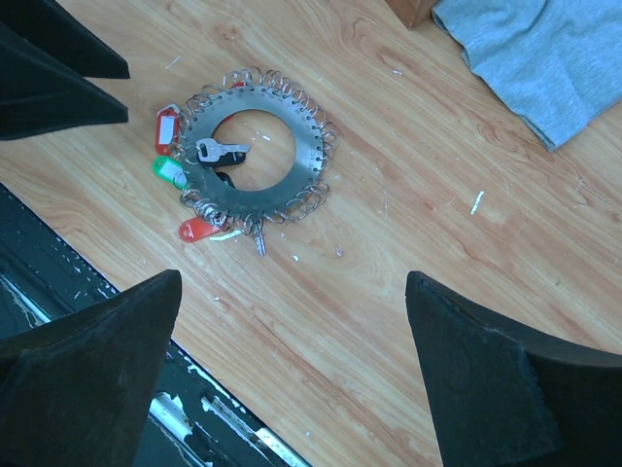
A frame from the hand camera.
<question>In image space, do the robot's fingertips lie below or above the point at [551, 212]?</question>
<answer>Below.</answer>
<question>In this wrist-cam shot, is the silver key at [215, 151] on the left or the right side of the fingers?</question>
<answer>Left!</answer>
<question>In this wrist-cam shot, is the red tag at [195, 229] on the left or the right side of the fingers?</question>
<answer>Left!</answer>
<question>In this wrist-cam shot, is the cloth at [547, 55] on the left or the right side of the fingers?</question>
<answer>Right!</answer>
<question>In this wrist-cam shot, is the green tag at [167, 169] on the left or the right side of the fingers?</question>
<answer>Left!</answer>
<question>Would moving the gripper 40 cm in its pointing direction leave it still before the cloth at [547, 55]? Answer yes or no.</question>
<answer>no</answer>
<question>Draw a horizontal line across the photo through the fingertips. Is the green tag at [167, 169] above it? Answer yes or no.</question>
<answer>Yes.</answer>
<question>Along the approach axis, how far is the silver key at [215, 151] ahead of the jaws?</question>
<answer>About 8.5 in.</answer>
